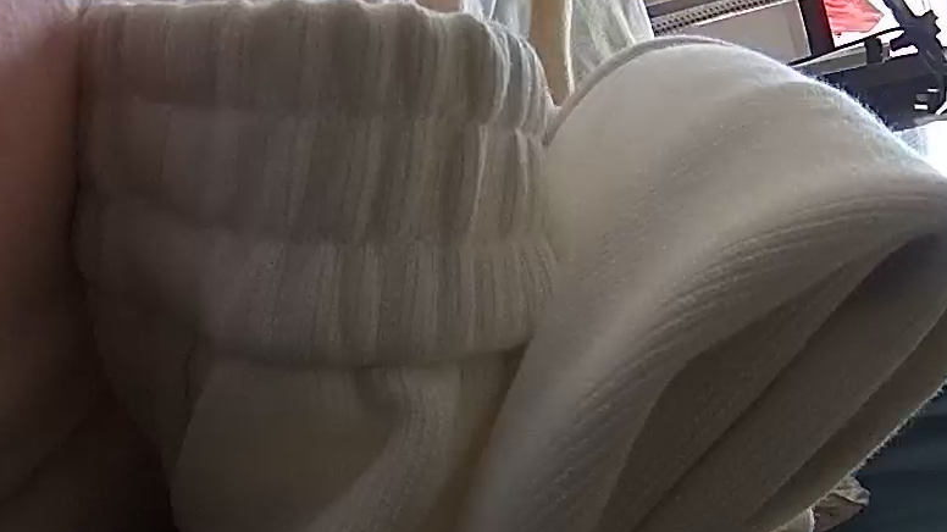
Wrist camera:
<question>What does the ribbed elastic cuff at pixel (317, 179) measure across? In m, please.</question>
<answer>Roughly 0.032 m.</answer>
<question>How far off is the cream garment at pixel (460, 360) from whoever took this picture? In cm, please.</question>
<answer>It's 8.4 cm away.</answer>
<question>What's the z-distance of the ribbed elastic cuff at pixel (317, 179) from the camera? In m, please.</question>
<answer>0.081 m or so.</answer>
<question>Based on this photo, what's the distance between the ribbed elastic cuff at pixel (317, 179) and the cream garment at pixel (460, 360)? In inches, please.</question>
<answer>Looks like 0.8 in.</answer>
